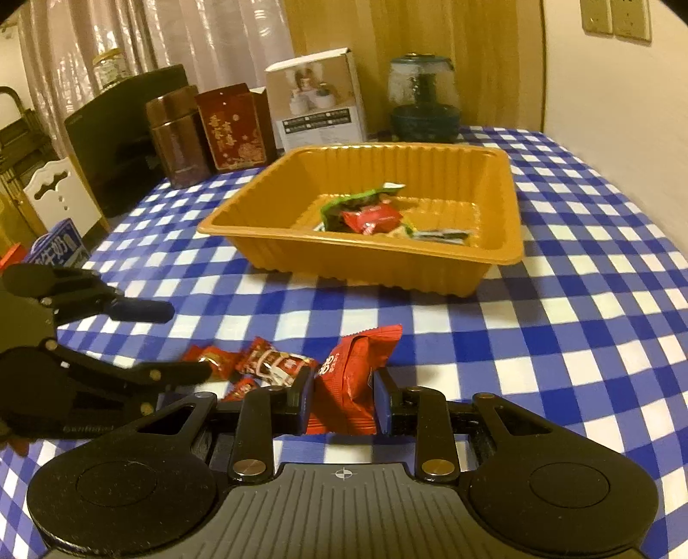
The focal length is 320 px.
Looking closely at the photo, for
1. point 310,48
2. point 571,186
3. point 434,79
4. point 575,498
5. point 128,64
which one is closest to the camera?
point 575,498

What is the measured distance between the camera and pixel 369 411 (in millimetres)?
130

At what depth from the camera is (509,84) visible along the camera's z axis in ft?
1.58

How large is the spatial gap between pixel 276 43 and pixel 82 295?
1.43 metres

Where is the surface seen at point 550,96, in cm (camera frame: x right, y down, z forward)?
(43.0, -41.7, 46.6)

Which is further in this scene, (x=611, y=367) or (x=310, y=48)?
(x=310, y=48)

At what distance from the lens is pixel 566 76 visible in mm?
385

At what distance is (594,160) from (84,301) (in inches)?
26.97

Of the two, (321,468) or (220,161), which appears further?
(220,161)

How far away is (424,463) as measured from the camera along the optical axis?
0.190ft

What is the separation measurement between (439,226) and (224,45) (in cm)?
144.3

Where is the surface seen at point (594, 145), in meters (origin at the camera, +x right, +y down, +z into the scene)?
(0.429, -0.260, 0.379)

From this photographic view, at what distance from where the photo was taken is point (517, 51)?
0.43m

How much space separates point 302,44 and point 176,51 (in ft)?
3.79

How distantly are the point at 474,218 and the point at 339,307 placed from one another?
0.19 metres

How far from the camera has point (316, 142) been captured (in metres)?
0.48

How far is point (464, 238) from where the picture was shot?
0.21 metres

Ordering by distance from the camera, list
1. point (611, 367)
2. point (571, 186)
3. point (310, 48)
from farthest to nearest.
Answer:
point (310, 48), point (571, 186), point (611, 367)

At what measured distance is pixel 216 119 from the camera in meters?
0.48

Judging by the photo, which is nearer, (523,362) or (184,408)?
(184,408)

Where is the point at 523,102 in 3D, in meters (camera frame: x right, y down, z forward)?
(0.378, -0.409, 0.504)

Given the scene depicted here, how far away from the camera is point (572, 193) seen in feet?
1.14

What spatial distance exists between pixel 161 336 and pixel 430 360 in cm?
23.9
